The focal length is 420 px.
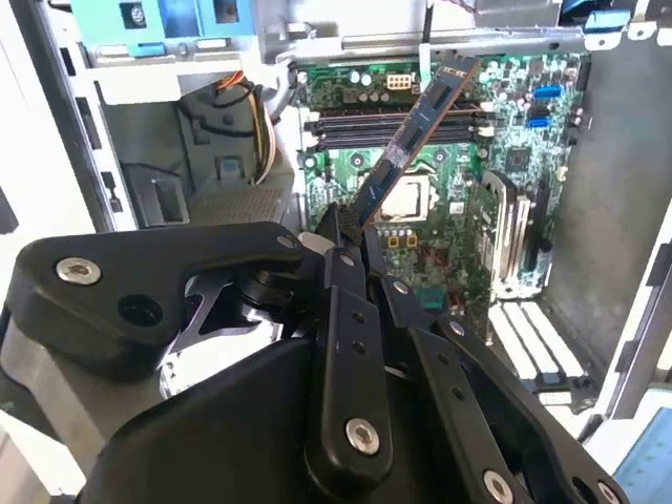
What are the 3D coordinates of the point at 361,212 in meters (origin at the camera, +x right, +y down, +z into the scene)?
(0.010, -0.014, 0.155)

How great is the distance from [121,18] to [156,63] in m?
0.023

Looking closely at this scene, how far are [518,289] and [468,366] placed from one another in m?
0.380

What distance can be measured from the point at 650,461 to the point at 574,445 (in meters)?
0.640

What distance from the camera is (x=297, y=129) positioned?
1.225 ft

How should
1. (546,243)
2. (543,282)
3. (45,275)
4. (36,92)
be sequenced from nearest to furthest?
(45,275), (36,92), (546,243), (543,282)

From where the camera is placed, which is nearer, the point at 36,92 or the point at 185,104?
the point at 36,92

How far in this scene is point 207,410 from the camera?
0.204 ft

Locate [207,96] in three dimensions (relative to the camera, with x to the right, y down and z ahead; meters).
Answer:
(-0.112, -0.136, 0.362)

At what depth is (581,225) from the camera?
37.0cm

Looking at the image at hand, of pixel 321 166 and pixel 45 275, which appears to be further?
pixel 321 166

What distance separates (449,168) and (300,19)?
0.595 ft

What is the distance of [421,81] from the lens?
1.084ft

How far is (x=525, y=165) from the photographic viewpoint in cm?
38.0

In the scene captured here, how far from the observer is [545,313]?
43.4cm

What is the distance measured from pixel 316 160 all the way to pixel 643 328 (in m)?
0.281

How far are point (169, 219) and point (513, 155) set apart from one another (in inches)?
11.78

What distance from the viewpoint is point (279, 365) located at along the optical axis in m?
0.077

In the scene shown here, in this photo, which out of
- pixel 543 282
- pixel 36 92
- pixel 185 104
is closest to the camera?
pixel 36 92

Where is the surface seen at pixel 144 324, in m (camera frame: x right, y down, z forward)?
(-0.032, 0.012, 0.068)

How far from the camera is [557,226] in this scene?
1.346 feet

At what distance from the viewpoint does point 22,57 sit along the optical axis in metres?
0.194
